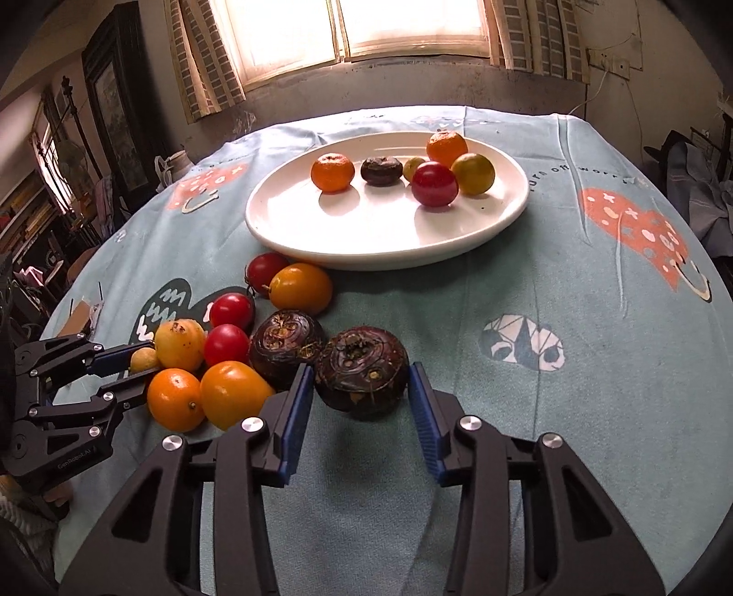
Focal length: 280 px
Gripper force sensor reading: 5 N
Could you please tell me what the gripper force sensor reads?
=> It reads 5 N.
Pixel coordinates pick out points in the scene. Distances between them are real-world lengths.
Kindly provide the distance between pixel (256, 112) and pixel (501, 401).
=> 136.5 cm
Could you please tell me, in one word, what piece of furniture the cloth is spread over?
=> Table
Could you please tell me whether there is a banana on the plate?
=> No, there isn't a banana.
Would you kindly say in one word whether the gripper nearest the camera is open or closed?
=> Open
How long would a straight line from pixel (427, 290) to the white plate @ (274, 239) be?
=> 10.4 cm
